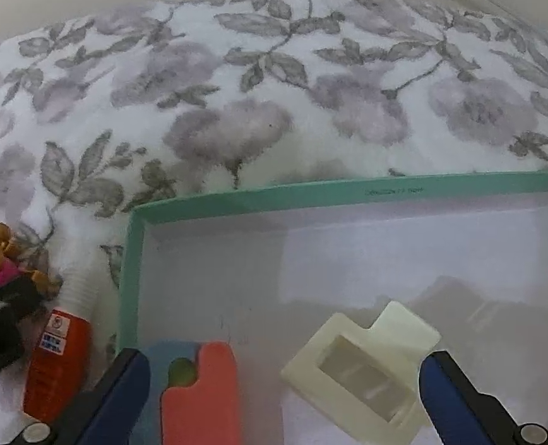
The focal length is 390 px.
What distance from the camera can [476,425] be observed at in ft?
0.23

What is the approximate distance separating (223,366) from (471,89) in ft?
0.72

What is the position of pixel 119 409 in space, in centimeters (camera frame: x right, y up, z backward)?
(-4.0, -4.7, -8.5)

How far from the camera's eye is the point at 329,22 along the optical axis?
0.26 meters

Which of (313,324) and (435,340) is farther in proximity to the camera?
(313,324)

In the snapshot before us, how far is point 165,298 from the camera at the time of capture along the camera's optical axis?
16.8cm

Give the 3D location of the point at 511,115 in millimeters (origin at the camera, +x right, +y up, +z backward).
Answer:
(150, 70, -207)

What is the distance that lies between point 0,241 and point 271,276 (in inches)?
5.64

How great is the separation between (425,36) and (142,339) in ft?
0.87

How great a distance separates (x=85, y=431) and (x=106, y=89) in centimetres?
23.5

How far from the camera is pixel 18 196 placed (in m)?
0.21

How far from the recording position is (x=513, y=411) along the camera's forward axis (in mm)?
130

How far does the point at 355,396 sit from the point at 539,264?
0.12 m

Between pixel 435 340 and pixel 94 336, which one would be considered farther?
pixel 94 336

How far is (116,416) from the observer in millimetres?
83

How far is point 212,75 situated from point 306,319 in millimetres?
165

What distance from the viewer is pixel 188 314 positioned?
0.16 metres

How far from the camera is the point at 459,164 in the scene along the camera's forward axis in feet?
0.63

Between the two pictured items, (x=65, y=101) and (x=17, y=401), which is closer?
(x=17, y=401)

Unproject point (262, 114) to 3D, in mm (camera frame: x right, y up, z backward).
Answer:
(-7, 62, -216)

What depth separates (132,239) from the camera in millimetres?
154

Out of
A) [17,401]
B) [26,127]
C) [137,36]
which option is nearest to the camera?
[17,401]

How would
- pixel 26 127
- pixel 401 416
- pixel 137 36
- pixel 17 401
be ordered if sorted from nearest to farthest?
pixel 401 416, pixel 17 401, pixel 26 127, pixel 137 36
